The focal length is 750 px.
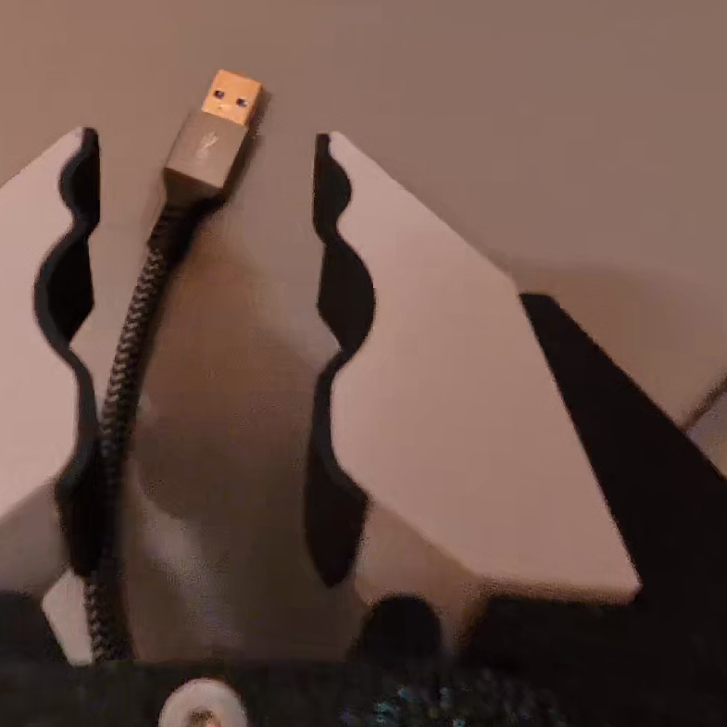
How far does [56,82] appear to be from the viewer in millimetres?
170

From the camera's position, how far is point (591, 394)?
8.9 centimetres

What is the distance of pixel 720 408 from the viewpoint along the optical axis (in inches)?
7.26

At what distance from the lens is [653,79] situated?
0.624 ft

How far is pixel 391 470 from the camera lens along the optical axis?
7.8cm

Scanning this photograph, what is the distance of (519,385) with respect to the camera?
8.9cm
